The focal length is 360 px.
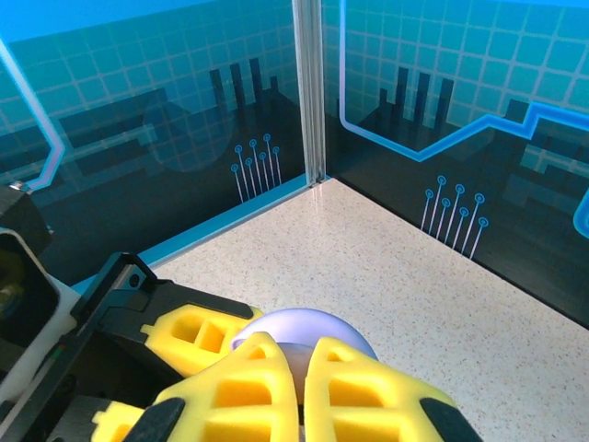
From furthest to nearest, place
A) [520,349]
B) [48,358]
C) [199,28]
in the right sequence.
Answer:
[199,28], [520,349], [48,358]

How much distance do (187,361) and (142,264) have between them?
6.1 centimetres

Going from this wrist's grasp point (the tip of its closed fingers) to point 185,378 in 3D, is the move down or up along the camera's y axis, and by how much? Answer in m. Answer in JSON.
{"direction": "down", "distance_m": 0.023}

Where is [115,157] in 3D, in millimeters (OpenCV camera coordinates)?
(-321, -120, 637)

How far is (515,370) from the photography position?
0.495 meters

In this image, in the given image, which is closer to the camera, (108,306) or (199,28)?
(108,306)

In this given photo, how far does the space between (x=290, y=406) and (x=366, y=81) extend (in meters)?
0.710

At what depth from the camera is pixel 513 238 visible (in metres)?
0.572

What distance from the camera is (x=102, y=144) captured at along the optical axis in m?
0.614

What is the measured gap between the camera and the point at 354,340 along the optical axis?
104mm

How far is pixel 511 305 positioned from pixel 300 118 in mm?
573

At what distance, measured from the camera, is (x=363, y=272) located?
25.76 inches

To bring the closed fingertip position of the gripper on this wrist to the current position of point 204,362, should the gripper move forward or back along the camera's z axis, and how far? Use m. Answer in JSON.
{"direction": "forward", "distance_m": 0.029}

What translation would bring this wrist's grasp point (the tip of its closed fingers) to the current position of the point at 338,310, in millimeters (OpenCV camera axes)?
(69, 107, 502)

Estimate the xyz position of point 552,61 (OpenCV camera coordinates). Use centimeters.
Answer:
(31.2, -19.8, 43.2)

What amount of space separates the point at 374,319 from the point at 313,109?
0.490 m

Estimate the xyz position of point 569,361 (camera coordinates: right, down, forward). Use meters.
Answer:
(0.383, 0.191, 0.499)

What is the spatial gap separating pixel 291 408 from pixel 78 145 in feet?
2.173

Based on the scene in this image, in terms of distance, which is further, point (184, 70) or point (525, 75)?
point (184, 70)

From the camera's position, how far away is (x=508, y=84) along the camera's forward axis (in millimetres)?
484

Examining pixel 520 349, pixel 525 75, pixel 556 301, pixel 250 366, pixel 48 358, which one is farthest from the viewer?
pixel 556 301

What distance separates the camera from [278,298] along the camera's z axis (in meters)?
0.623

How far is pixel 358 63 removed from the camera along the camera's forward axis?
0.684m

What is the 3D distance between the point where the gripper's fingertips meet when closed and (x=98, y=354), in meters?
0.083

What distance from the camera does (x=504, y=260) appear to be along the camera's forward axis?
1.978ft

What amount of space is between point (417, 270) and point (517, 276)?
16.0 cm

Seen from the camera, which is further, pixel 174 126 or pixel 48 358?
pixel 174 126
